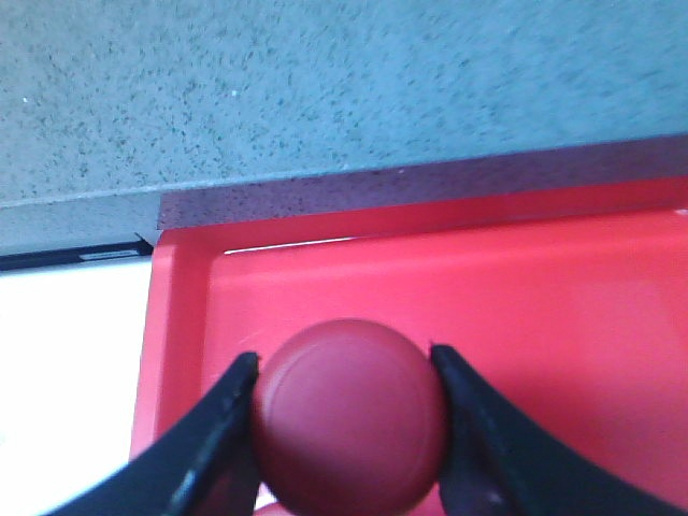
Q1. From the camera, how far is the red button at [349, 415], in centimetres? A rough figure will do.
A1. 9 cm

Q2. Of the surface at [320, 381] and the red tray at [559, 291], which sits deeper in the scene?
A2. the red tray at [559, 291]

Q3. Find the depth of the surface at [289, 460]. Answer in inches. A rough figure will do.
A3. 3 in

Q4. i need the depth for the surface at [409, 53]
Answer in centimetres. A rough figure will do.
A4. 27 cm

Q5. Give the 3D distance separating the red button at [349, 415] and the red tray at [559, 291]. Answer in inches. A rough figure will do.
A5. 10 in

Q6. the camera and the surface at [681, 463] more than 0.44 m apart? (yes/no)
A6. no

